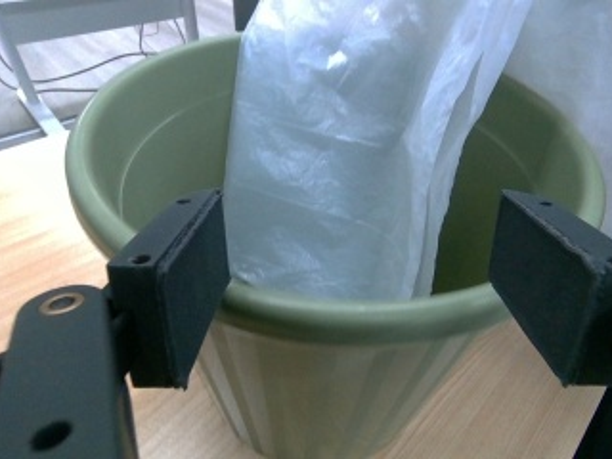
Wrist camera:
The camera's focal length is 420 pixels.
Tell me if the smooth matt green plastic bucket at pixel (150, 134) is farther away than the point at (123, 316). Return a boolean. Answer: true
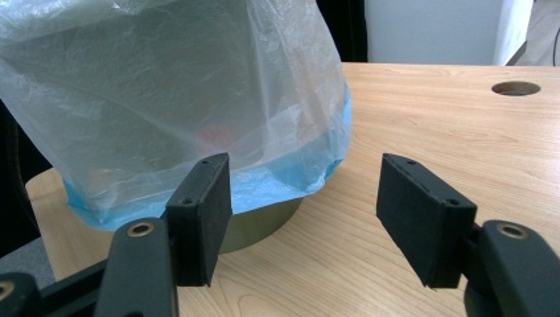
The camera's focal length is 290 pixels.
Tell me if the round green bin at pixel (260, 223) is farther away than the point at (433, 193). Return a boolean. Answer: true
